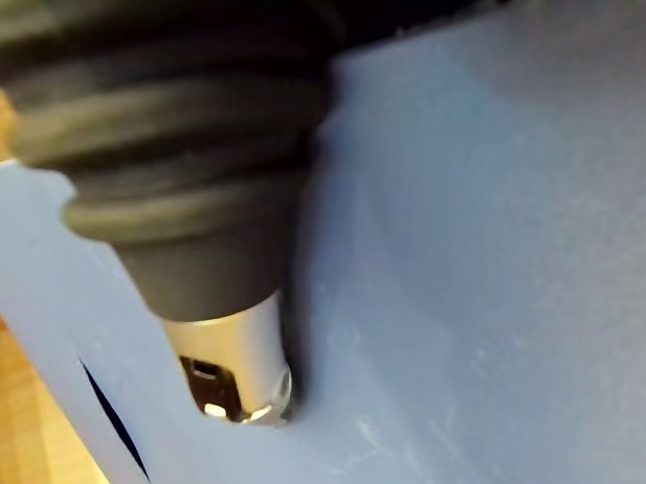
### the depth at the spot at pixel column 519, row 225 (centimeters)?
~5.3 cm

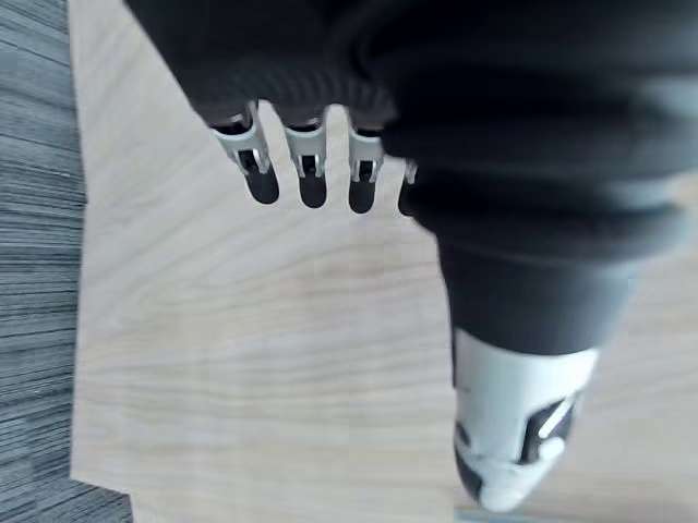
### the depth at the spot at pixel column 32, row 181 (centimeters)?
~54.1 cm

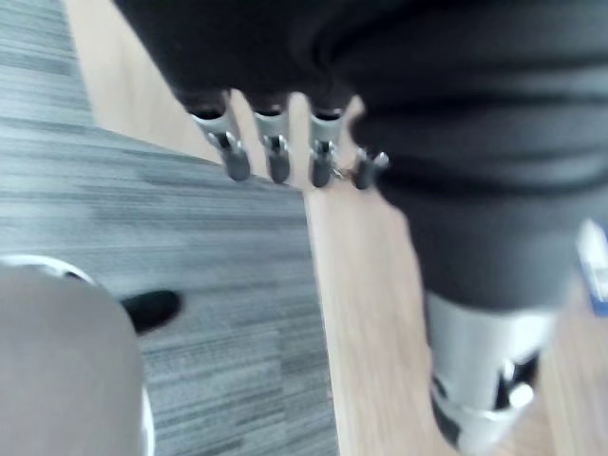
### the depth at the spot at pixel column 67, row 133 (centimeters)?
~50.6 cm

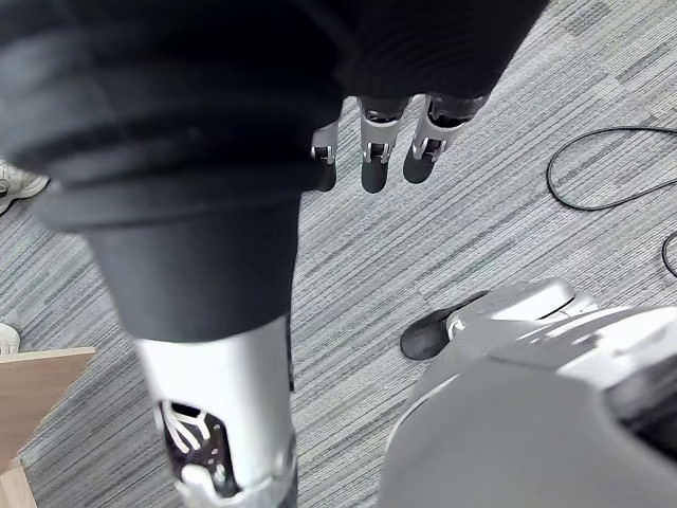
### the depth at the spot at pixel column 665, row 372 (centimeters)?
~6.9 cm

